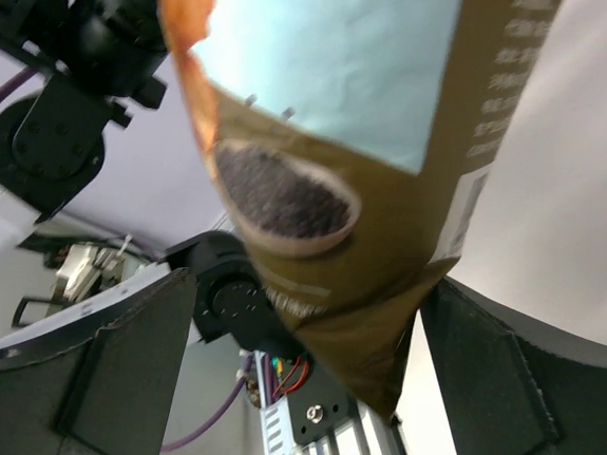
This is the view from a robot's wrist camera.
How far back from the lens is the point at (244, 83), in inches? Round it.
3 in.

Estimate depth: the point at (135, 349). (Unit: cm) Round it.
10 cm.

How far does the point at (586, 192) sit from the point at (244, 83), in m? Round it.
0.27 m.

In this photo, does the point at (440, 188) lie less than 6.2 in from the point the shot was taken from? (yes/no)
Yes.

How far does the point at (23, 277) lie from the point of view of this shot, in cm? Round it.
230 cm.

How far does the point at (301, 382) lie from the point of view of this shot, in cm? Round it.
38 cm.

